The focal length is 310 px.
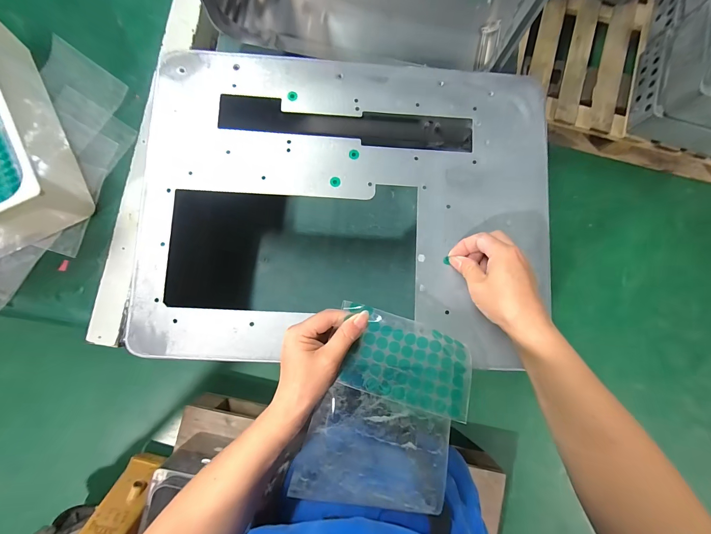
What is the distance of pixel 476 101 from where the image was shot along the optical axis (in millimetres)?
365

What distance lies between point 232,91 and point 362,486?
0.437 meters

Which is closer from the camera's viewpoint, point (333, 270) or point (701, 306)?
point (333, 270)

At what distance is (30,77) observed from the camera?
448 mm

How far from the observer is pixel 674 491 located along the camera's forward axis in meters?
0.210

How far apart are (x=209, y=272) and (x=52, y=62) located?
0.441 metres

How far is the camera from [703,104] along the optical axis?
94.2cm

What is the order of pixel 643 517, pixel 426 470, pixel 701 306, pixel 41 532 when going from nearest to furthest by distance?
pixel 643 517 < pixel 426 470 < pixel 41 532 < pixel 701 306

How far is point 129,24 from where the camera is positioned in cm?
49.4

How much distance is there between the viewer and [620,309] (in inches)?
47.00

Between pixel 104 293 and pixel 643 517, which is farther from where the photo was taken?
pixel 104 293

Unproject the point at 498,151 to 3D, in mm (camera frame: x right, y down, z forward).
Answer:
(169, -136, 362)

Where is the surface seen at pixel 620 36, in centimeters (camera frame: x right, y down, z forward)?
(103.8, -90.2, 120.2)

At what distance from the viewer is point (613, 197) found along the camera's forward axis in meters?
1.213

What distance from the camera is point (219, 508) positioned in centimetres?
24.1

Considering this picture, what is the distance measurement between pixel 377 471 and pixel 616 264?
138.1 cm

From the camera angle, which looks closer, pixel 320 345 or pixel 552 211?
pixel 320 345

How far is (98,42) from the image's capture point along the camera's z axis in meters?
0.478

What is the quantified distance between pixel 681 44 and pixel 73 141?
66.40 inches

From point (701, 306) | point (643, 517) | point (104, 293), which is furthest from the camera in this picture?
point (701, 306)

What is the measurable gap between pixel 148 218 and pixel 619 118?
5.203 feet

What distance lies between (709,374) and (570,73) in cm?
131.5

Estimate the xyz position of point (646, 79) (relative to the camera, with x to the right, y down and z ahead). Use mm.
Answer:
(1051, -678, 1108)
